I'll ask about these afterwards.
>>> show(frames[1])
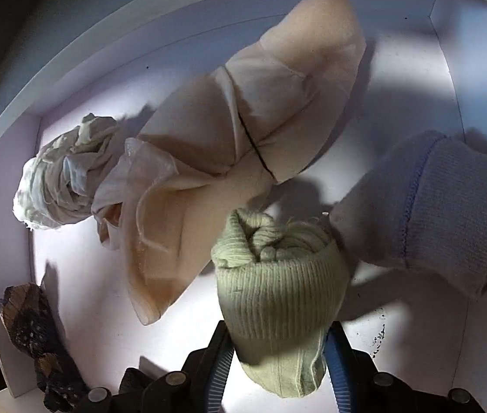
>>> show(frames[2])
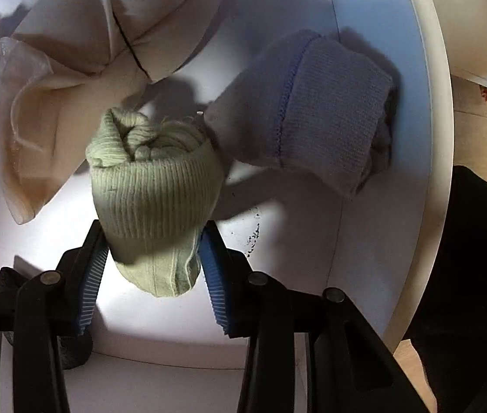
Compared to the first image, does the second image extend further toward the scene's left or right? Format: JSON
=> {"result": "right"}
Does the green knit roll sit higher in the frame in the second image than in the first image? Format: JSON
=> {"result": "yes"}
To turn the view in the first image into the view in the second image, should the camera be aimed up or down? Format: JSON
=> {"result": "down"}
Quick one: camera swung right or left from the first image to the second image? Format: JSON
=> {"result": "right"}
